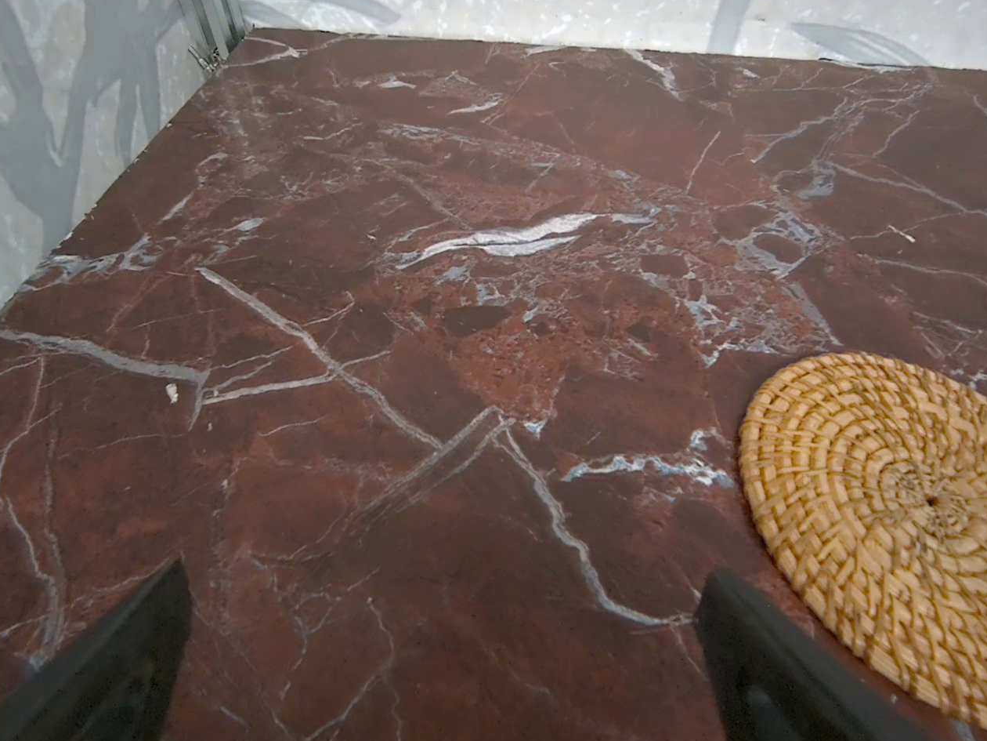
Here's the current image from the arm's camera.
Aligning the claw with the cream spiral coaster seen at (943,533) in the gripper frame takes 6.0 in to the right and 1.7 in down.
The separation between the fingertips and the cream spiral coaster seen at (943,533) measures 6.5 in.
